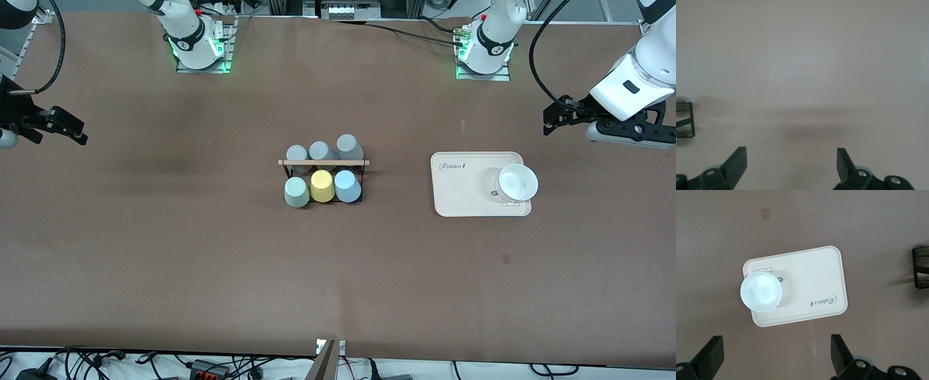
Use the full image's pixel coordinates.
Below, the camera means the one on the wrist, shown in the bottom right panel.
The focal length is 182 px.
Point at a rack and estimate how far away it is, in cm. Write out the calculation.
Position in the image: (921, 267)
Endpoints: (924, 246), (927, 288)
Size in the image = √((927 − 924)² + (288 − 246)²) = 42 px
Physical size ≈ 13.1 cm
Depth = focal length × physical size ÷ size in the image = 182 × 13.1 ÷ 42 = 56.8 cm
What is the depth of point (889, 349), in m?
0.598
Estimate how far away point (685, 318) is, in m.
0.590
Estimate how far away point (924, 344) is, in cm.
59.5
